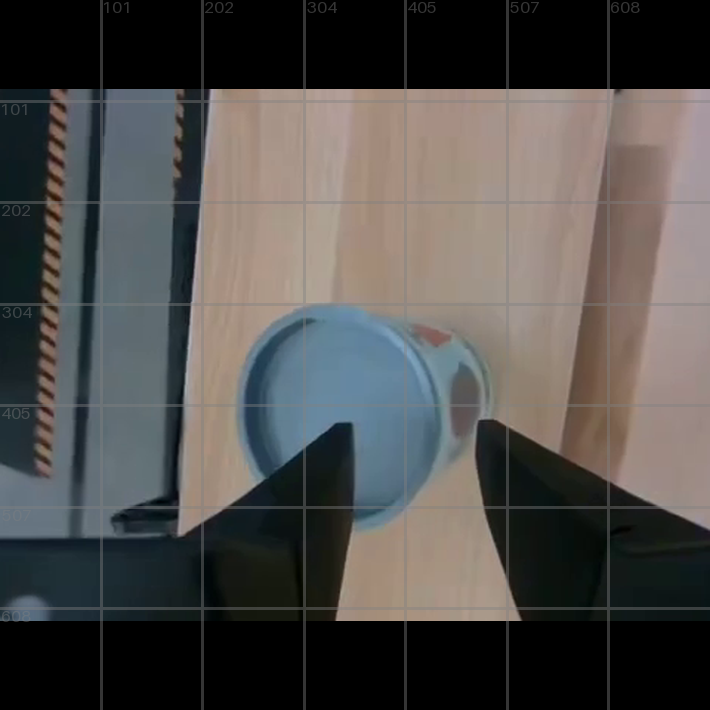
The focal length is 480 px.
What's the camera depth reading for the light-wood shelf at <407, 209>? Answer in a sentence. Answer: The photo places the light-wood shelf at <407, 209> at a depth of 21.3 cm.
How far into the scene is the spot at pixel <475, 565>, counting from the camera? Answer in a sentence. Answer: Relative to the camera, the spot at pixel <475, 565> sits at a depth of 20.2 cm.
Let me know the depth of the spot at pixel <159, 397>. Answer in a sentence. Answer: Seen from the camera, the spot at pixel <159, 397> lies at a depth of 156.3 cm.
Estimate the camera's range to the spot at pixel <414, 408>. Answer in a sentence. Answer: Relative to the camera, the spot at pixel <414, 408> sits at a depth of 13.3 cm.
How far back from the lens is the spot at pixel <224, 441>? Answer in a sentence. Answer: Looking through the camera, the spot at pixel <224, 441> is about 26.2 cm away.
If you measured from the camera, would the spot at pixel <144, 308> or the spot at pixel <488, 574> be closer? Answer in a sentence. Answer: Between the spot at pixel <144, 308> and the spot at pixel <488, 574>, the one closer to the camera is the spot at pixel <488, 574>.
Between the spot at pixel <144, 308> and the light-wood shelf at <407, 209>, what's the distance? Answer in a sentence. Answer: A straight line from the spot at pixel <144, 308> to the light-wood shelf at <407, 209> would be 154.7 cm long.
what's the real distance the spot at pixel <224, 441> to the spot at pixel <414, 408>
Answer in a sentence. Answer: In the real scene, the spot at pixel <224, 441> and the spot at pixel <414, 408> are separated by 15.9 cm, point to point.
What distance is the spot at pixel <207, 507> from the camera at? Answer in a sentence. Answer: The range from the camera to the spot at pixel <207, 507> is 26.8 cm.
